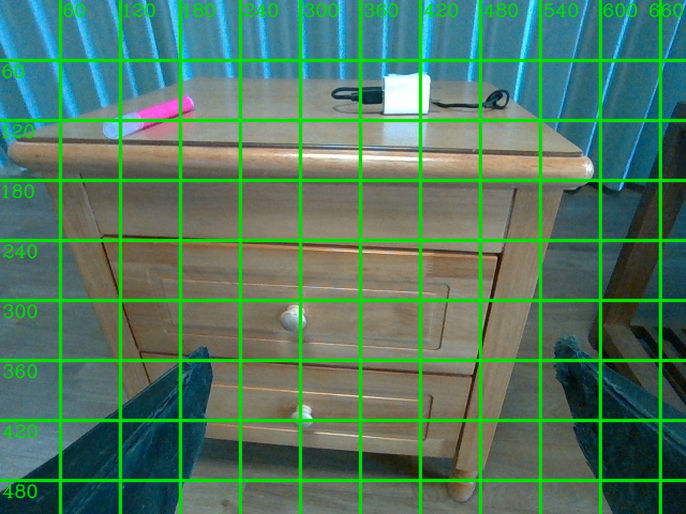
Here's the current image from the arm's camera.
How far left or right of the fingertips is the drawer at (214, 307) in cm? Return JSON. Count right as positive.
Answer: {"right_cm": -14.2}
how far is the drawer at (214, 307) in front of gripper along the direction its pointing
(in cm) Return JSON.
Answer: {"estimate_cm": 28.1}
